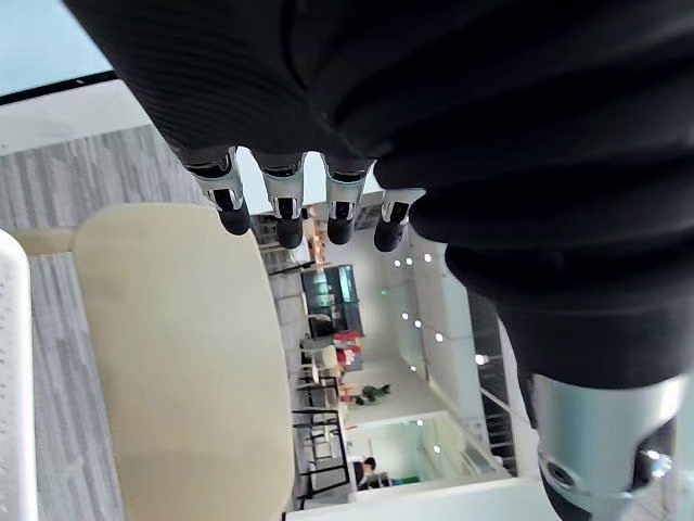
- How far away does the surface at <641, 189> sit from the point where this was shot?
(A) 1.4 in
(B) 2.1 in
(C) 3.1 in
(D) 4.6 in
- (B) 2.1 in
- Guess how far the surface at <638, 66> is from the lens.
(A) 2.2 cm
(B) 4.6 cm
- (B) 4.6 cm
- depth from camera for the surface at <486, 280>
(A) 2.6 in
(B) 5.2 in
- (A) 2.6 in
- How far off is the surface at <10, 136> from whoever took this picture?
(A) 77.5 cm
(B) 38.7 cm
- (A) 77.5 cm
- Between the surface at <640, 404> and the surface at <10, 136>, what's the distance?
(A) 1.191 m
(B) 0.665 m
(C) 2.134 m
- (A) 1.191 m
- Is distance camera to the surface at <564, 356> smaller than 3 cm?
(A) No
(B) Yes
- (A) No
